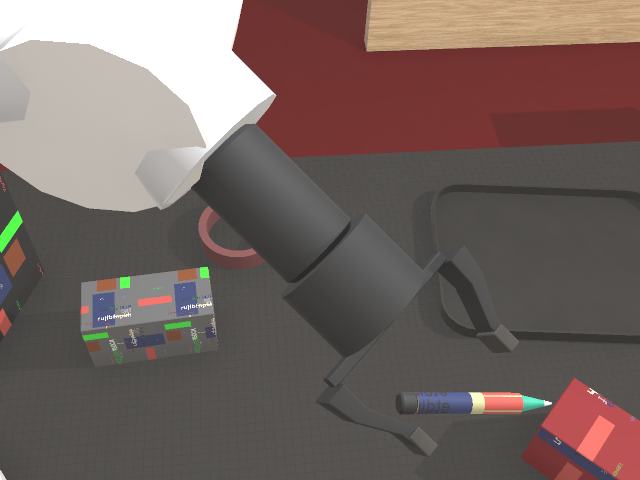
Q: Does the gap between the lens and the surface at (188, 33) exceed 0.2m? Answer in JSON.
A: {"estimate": true}
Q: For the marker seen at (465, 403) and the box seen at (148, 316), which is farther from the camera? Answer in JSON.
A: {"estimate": "box"}
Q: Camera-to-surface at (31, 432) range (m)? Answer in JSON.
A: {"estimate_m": 0.76}
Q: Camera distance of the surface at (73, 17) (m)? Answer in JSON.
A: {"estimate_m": 0.32}
